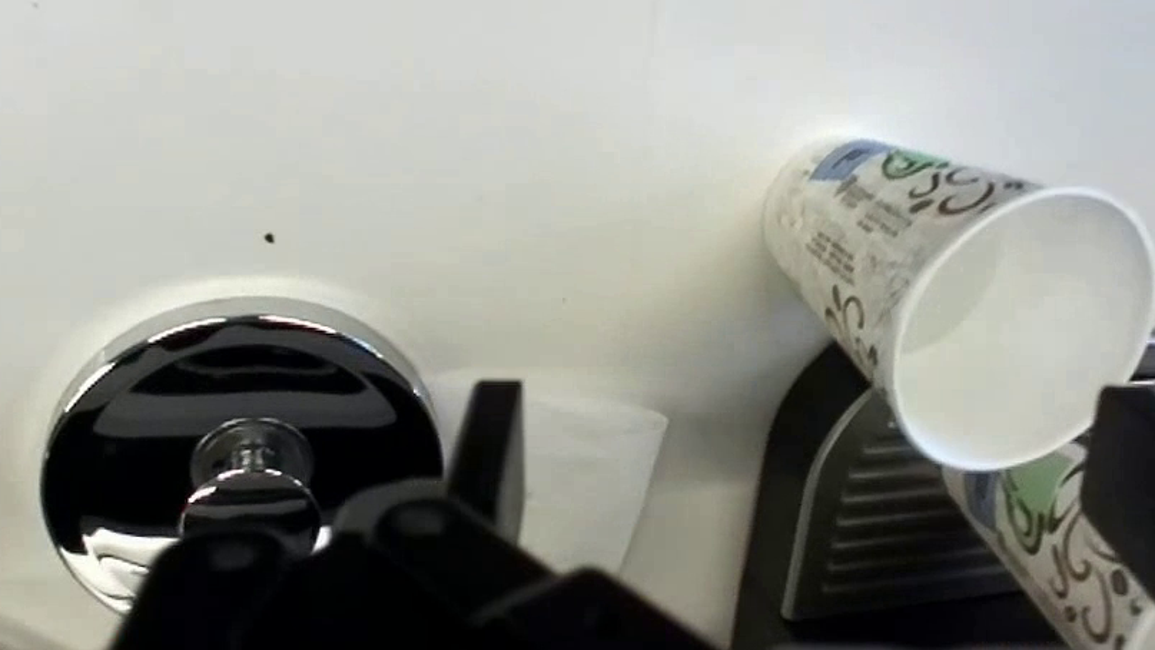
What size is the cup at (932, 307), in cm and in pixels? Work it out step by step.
True size ~ 10.7 cm
Endpoints: (788, 275), (1140, 355)
Apparent size = sqrt((1140 - 788)**2 + (355 - 275)**2) = 361 px
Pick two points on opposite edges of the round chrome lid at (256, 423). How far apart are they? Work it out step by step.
True size ~ 12.2 cm
Endpoints: (41, 497), (412, 371)
Apparent size = sqrt((412 - 41)**2 + (497 - 371)**2) = 392 px
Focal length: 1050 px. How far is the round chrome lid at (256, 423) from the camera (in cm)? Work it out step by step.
Depth = focal length * true size / apparent size = 1050 * 12.2 / 392 = 32.7 cm
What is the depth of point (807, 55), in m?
0.365
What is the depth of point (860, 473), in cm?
39.9
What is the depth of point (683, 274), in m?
0.384
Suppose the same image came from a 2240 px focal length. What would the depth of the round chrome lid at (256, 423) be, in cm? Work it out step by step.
Depth = focal length * true size / apparent size = 2240 * 12.2 / 392 = 69.7 cm
